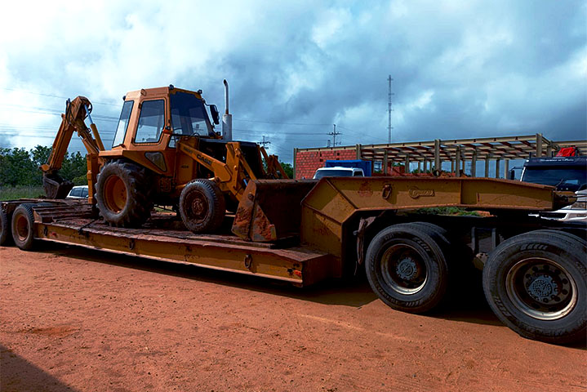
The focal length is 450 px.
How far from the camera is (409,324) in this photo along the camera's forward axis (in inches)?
189

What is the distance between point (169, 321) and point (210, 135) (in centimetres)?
460

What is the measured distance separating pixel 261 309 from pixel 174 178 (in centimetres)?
377

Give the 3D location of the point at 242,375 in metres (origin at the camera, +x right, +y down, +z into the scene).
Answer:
(-0.41, 1.45, 3.63)

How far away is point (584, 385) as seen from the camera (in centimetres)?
341

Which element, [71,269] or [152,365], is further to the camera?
[71,269]

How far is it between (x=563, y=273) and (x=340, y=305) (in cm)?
247

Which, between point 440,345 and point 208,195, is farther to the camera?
point 208,195

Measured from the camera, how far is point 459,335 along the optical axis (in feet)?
14.7

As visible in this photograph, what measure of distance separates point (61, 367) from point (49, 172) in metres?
9.13

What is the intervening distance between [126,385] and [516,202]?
3.99m

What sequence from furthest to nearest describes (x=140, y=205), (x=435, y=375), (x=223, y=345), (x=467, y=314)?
(x=140, y=205) > (x=467, y=314) > (x=223, y=345) > (x=435, y=375)

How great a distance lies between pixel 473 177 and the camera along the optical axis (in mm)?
4789

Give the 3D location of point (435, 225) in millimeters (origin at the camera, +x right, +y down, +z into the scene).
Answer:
(1634, 343, 5172)

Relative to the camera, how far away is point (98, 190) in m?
8.57

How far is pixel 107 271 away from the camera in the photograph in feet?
25.4

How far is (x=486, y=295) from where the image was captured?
178 inches

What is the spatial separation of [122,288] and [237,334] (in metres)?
2.74

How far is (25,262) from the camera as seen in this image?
8.58 m

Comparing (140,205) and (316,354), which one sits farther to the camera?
(140,205)

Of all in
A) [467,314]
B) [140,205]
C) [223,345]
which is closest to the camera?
[223,345]

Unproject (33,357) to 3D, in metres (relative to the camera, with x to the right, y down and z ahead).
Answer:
(-2.34, 1.45, 4.05)

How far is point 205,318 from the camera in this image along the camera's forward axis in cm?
507
